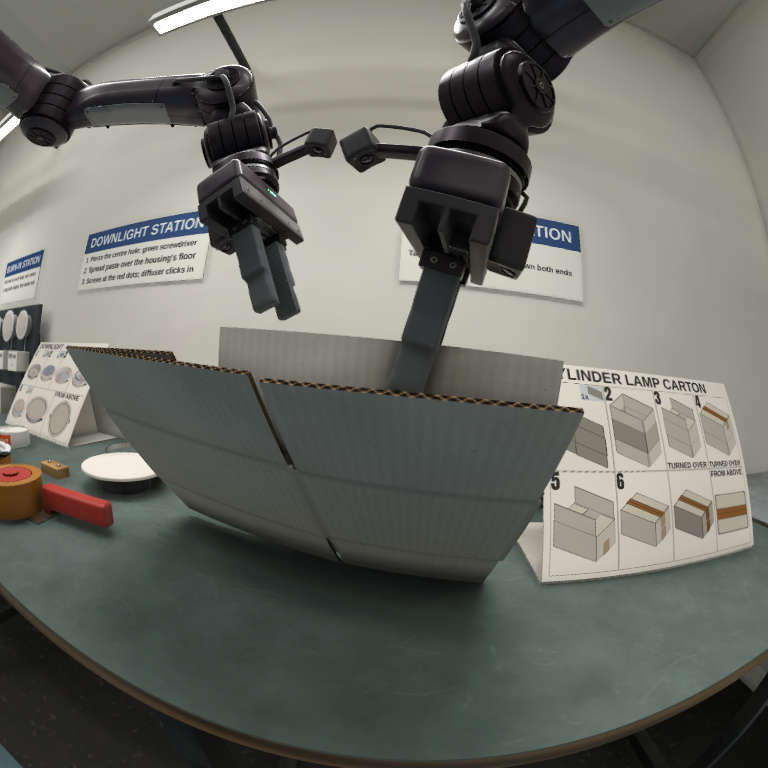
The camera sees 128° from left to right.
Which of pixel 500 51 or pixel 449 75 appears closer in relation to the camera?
pixel 500 51

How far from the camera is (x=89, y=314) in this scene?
785 mm

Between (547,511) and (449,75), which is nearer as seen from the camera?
(449,75)

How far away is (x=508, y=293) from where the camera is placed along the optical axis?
0.717 m

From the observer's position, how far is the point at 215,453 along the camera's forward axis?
0.253m

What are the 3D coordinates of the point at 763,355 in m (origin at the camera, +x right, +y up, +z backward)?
(1.318, 0.099, -0.660)

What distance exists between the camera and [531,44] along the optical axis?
0.142m

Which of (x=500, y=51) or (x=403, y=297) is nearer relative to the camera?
(x=500, y=51)

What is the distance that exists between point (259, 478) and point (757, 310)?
1491mm

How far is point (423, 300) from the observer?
190 mm

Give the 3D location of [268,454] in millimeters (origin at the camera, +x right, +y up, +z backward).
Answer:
(-80, -49, -225)

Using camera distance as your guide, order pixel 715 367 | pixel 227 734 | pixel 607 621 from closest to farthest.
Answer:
pixel 227 734
pixel 607 621
pixel 715 367

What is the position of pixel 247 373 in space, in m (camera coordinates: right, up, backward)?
(-0.073, 0.006, -0.174)

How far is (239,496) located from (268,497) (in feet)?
0.156

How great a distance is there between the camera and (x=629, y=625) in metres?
0.219

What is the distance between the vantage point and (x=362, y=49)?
2.376ft

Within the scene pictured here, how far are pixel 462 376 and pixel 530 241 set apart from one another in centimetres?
9.0

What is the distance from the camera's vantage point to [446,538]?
0.258 m

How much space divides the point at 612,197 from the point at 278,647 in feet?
3.675

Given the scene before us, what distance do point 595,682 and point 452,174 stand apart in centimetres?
36.1

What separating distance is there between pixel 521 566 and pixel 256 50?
159.3 centimetres

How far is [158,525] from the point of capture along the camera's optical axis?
0.376 meters

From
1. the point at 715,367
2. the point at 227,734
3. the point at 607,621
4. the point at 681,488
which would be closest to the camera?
the point at 227,734
